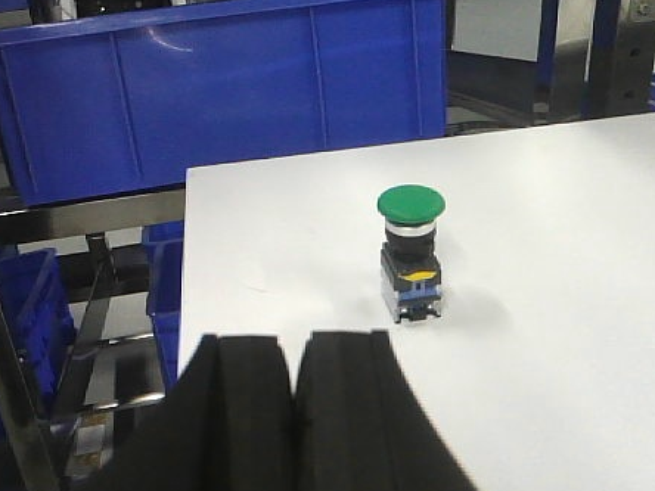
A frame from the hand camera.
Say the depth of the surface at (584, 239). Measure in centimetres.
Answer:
It's roughly 48.7 centimetres from the lens.
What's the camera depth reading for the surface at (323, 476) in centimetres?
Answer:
Close to 8.3 centimetres.
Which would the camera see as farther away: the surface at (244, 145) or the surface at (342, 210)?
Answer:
Probably the surface at (244, 145).
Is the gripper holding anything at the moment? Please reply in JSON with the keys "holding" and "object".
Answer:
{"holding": false, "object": null}
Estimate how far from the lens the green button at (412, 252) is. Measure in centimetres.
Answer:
41.2 centimetres, roughly.
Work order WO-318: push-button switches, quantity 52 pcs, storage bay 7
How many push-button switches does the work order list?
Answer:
The work order lists 52 push-button switches.
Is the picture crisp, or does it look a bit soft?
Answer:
The picture looks a bit soft and grainy, though the main objects are still easy to make out.
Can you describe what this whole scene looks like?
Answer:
A push button with a green mushroom-shaped top stands upright on a plain white surface, with dark gripper fingers reaching in from the bottom of the view. Behind it are large blue plastic bins and metal framing, with more blue containers lower down on the left.
